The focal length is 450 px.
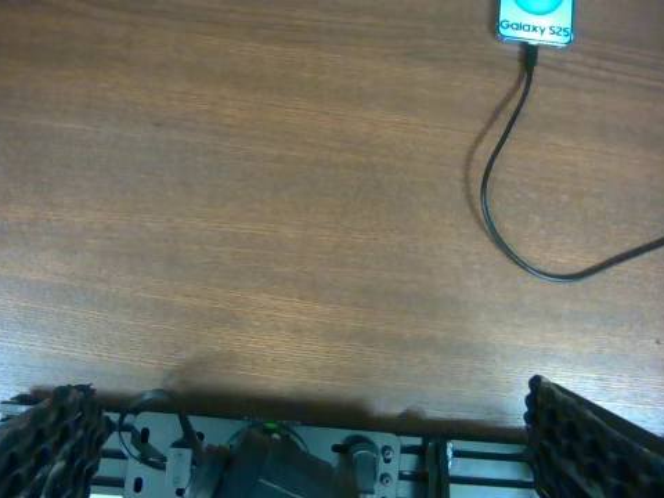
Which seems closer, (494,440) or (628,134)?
(494,440)

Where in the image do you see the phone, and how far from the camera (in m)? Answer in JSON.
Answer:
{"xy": [536, 20], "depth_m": 0.408}

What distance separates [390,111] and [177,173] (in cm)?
19.0

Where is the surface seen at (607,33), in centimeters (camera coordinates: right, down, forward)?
(25.8, -20.1, 42.3)

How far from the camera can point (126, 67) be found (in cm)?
37.3

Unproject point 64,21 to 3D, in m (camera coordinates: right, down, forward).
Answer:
(-0.227, -0.193, 0.371)

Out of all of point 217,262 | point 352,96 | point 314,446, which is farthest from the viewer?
point 352,96

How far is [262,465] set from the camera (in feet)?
0.69

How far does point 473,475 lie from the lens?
0.36 metres

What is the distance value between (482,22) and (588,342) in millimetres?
300

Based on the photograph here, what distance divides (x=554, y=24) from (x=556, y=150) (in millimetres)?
115

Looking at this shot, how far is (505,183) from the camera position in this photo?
0.40 metres

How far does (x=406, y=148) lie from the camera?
1.285 ft

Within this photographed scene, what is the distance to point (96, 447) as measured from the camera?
0.10 m

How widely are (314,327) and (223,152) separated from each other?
16.4cm

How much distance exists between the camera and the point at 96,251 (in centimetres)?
35.6

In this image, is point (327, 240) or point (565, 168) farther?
point (565, 168)

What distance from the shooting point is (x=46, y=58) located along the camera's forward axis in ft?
1.20
